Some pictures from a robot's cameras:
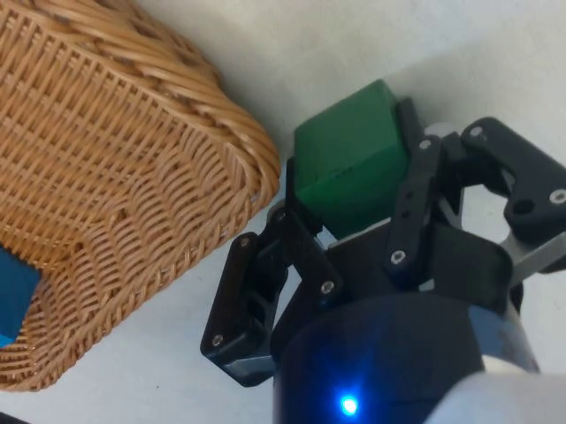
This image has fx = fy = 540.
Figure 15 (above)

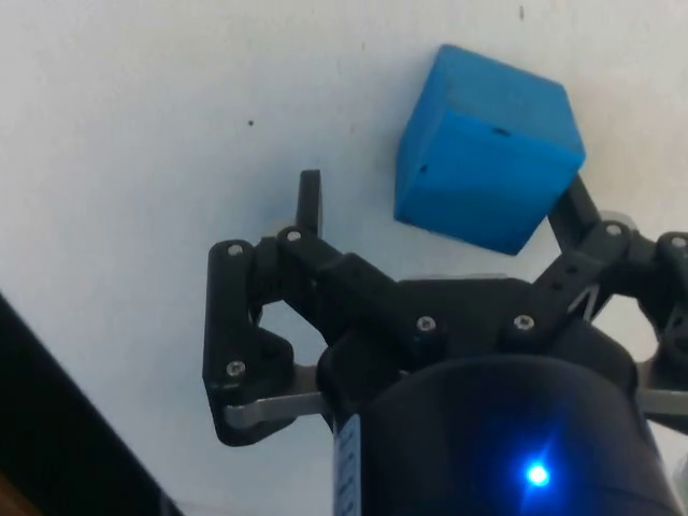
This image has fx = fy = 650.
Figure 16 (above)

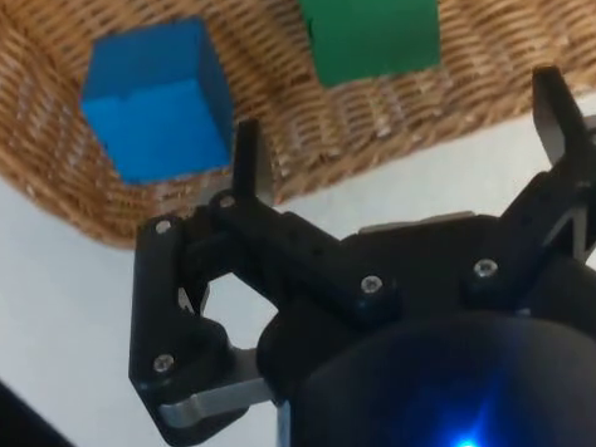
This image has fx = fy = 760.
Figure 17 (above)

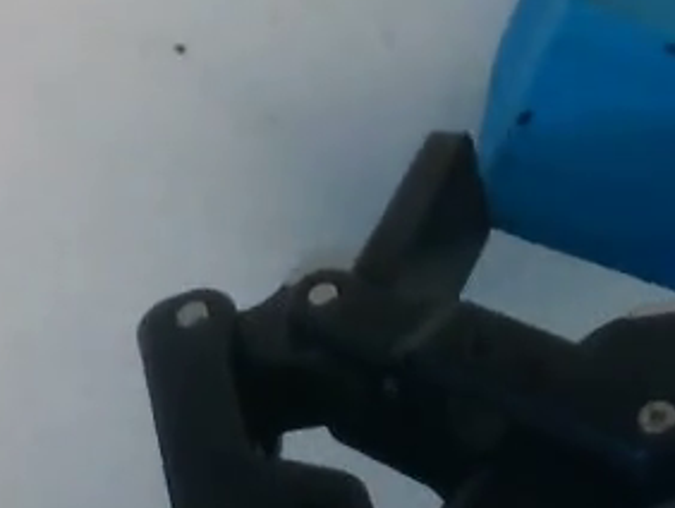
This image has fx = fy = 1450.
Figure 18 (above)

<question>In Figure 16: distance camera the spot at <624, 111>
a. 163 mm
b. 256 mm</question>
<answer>b</answer>
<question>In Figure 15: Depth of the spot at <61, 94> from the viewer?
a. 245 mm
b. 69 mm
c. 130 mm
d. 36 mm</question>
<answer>a</answer>
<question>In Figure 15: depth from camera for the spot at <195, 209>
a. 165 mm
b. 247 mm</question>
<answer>b</answer>
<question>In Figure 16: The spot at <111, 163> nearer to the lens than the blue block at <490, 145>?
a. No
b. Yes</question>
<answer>a</answer>
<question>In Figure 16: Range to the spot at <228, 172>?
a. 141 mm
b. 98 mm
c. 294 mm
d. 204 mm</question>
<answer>c</answer>
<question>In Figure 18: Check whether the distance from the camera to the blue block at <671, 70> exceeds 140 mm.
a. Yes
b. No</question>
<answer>a</answer>
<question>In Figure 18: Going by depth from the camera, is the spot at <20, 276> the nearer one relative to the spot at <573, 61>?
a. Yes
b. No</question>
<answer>b</answer>
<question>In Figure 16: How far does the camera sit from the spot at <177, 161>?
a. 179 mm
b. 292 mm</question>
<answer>b</answer>
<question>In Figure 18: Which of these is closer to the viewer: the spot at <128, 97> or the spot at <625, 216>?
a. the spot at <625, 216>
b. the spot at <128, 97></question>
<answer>a</answer>
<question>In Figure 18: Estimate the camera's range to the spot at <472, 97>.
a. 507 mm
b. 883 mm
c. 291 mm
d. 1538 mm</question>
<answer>c</answer>
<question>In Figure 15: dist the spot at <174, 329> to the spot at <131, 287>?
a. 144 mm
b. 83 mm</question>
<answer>a</answer>
